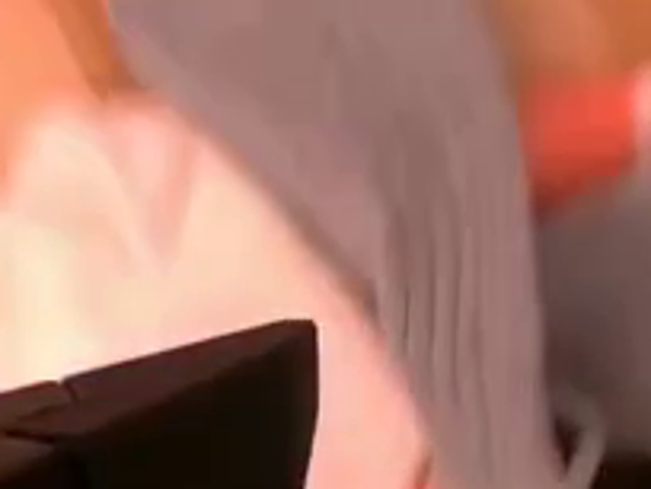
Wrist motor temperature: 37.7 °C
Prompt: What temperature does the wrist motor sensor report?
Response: The wrist motor sensor reports 37.7 °C.

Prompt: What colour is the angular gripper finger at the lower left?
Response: Very dark brown, nearly black

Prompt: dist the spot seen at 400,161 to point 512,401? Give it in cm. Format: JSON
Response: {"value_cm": 6.1}

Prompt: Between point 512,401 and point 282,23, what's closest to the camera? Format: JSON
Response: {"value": "point 512,401"}

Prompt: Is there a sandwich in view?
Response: No, there is no sandwich in view.

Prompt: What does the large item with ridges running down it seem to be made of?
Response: Soft ribbed fabric

